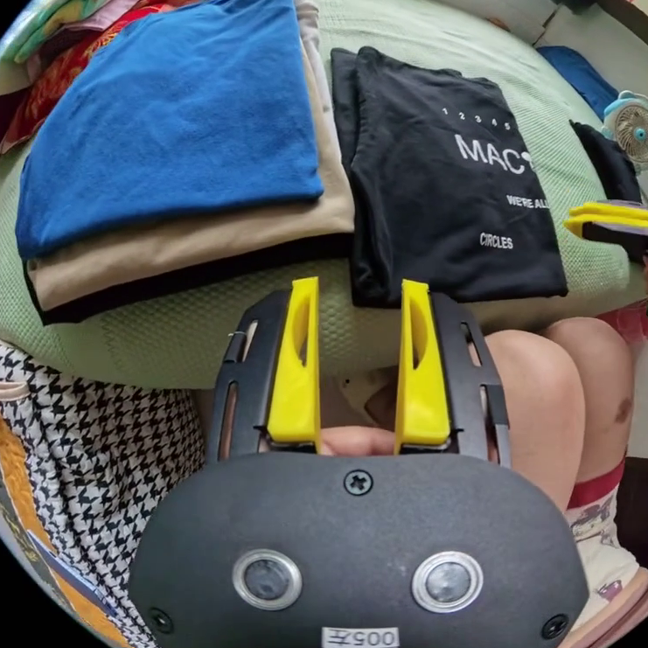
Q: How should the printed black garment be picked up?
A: Grip it gently by a folded edge and keep it level so it stays folded.
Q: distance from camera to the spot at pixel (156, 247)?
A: 13.6 centimeters.
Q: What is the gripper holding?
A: The gripper isn't holding anything between its yellow jaws.
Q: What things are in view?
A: Folded clothes, a green bed cover, a small fan, houndstooth fabric, a person's legs, yellow-tipped grippers
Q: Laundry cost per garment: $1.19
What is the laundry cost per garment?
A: The laundry cost is $1.19 per garment.
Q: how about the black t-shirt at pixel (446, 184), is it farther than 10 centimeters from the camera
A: Yes.
